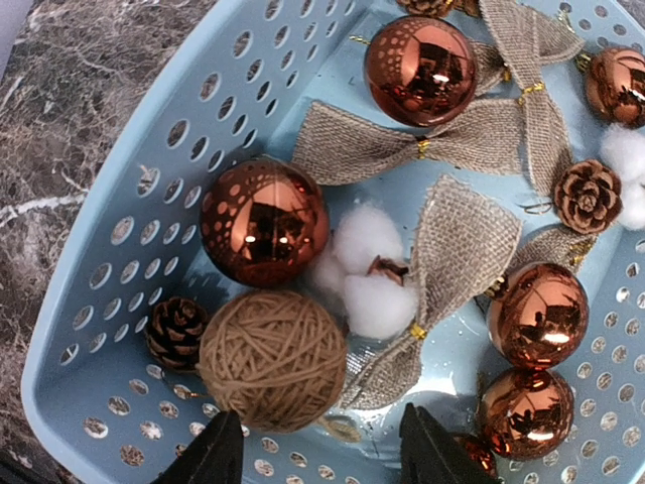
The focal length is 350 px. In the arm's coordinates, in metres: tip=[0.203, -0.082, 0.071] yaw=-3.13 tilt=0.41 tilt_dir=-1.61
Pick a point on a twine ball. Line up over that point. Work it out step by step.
Twine ball: at (273, 357)
Going straight down, the gripper lands at: (321, 405)
Error right in the picture ≈ -0.015 m
Error up in the picture ≈ 0.019 m
Picture right, in the arm's axes = (cos(yaw), sin(yaw)) = (cos(-3.13), sin(-3.13)) = (-1.000, -0.012)
Picture up, in the arm's axes = (-sin(yaw), cos(yaw)) = (0.012, -1.000)
Move = error right · picture right + error up · picture up = -0.015 · (-1.000, -0.012) + 0.019 · (0.012, -1.000) = (0.015, -0.019) m
Target = tip + move = (0.203, -0.082) + (0.015, -0.019) = (0.218, -0.101) m
Length of the move = √(0.015² + (-0.019)²) = 0.024 m
Lined up before the move (within 0.02 m)? 0.024 ≥ 0.02, so no
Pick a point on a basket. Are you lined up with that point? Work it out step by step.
Basket: at (142, 232)
Going straight down, the gripper lands at: (321, 405)
Error right in the picture ≈ -0.057 m
Error up in the picture ≈ 0.059 m
Picture right, in the arm's axes = (cos(yaw), sin(yaw)) = (cos(-3.13), sin(-3.13)) = (-1.000, -0.012)
Picture up, in the arm's axes = (-sin(yaw), cos(yaw)) = (0.012, -1.000)
Move = error right · picture right + error up · picture up = -0.057 · (-1.000, -0.012) + 0.059 · (0.012, -1.000) = (0.058, -0.058) m
Target = tip + move = (0.203, -0.082) + (0.058, -0.058) = (0.261, -0.140) m
Length of the move = √(0.058² + (-0.058)²) = 0.082 m
Lined up (within 0.02 m)? 0.082 ≥ 0.02, so no
